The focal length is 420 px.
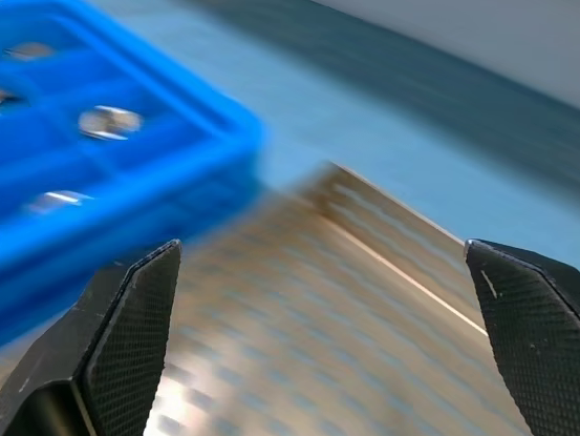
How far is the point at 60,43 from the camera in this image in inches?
11.26

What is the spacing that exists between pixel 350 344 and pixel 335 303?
0.023 m

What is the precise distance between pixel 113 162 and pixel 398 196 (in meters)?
0.177

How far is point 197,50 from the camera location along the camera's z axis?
39.0cm

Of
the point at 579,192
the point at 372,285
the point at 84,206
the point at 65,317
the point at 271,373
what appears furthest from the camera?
the point at 579,192

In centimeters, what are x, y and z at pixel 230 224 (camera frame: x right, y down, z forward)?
(-3.2, 0.4, 22.2)

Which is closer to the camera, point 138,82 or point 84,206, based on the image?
point 84,206

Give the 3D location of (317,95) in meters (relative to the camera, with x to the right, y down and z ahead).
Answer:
(0.024, -0.108, 0.361)

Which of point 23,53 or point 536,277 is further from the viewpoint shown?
point 23,53

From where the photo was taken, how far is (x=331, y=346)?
7.71 inches

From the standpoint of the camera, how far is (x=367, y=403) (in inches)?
7.06

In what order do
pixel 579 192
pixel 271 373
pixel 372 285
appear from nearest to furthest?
pixel 271 373
pixel 372 285
pixel 579 192

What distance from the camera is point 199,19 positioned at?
0.451m

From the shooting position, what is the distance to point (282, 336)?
0.195m

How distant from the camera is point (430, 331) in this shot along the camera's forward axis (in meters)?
0.211

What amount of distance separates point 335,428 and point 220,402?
0.048m

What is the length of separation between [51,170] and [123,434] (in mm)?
173

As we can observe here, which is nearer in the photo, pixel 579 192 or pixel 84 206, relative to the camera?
pixel 84 206

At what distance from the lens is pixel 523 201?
0.974 feet

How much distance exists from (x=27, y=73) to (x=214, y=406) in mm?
231

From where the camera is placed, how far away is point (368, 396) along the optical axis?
182mm

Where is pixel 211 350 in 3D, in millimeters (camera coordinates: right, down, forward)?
(-35, 59, 183)

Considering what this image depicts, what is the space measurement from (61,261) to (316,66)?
0.324 m
